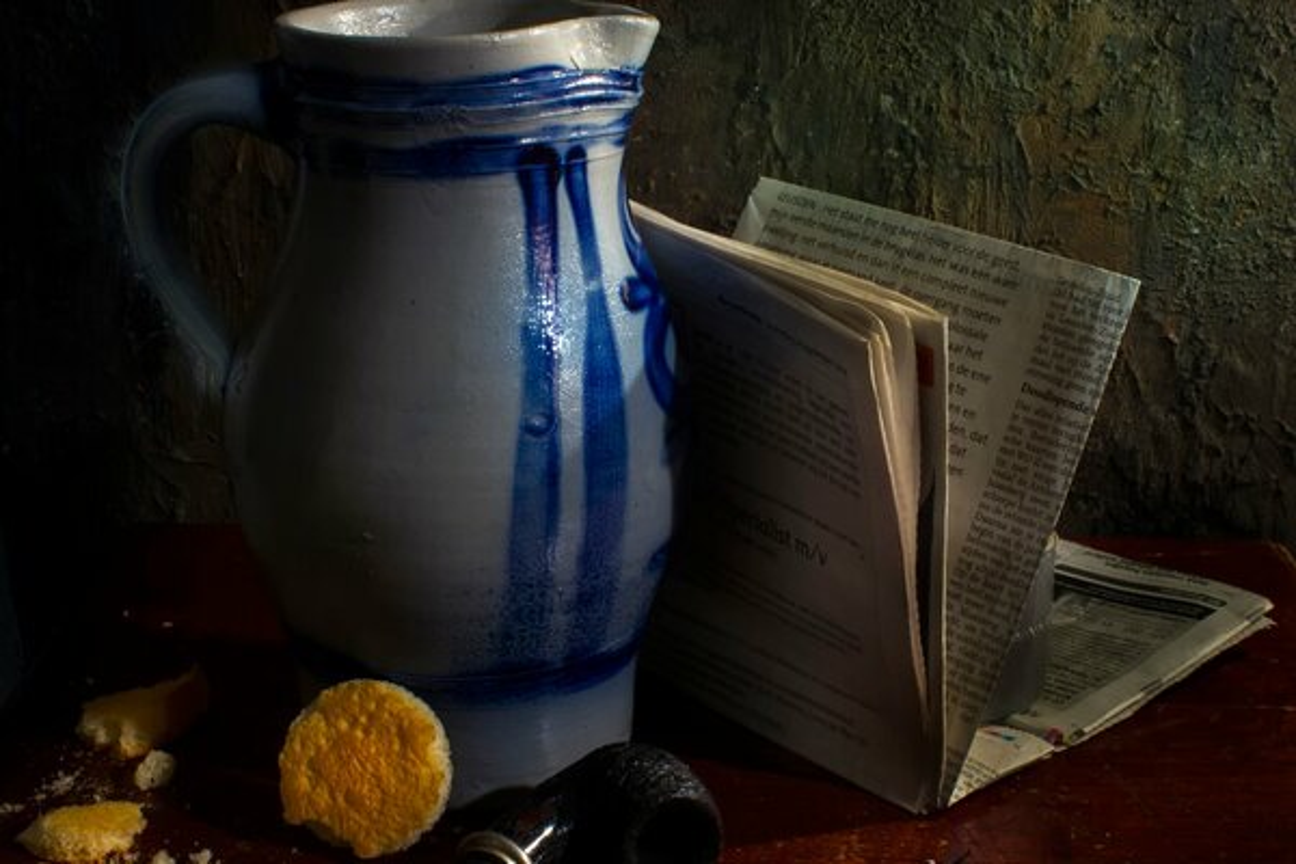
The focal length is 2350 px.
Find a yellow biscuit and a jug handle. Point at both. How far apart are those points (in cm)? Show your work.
Yellow biscuit: at (366, 767), depth: about 86.0 cm
Jug handle: at (147, 195), depth: about 88.5 cm
Difference across the image: about 22.8 cm
Depth difference = 88.5 - 86.0 = 2.5 cm
Straight-line distance = sqrt(difference across the image^2 + depth difference^2) = sqrt(22.8^2 + 2.5^2) = 22.9 cm
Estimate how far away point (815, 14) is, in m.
1.091
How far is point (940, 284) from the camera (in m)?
0.930
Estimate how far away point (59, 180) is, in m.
1.092
